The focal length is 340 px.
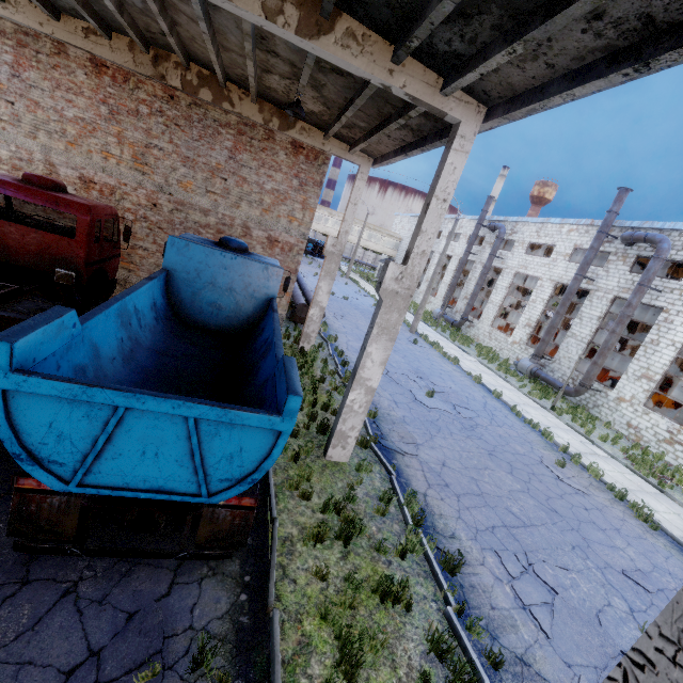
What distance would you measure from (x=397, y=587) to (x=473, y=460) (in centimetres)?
608

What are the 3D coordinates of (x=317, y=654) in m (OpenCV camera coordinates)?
(-0.31, 4.07, 4.44)

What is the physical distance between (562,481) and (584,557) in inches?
139

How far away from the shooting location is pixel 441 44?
17.0ft

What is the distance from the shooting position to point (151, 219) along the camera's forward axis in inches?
489

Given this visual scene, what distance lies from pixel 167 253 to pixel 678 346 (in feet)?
76.6

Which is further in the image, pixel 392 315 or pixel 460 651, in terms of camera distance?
pixel 392 315

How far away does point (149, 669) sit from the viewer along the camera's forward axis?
11.8 ft

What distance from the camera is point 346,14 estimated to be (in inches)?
208

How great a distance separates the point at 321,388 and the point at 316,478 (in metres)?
4.51

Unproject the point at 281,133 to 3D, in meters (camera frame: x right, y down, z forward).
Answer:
(-2.18, -7.49, 12.33)

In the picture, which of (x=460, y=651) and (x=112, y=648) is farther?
(x=460, y=651)

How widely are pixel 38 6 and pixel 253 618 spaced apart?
14.8 m

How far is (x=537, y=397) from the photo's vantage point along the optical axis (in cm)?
1970

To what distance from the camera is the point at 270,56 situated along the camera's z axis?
8.00 metres

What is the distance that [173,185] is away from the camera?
12195 millimetres

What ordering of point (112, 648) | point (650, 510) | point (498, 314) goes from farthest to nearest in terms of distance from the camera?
point (498, 314)
point (650, 510)
point (112, 648)

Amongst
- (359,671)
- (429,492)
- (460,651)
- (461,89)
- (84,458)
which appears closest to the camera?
(84,458)

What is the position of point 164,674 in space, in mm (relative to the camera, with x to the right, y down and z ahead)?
(-1961, 3702, 3791)

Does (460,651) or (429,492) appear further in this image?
(429,492)

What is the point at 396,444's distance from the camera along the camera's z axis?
32.7ft

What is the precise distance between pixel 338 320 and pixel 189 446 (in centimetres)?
1848

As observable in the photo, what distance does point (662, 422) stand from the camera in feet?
56.7
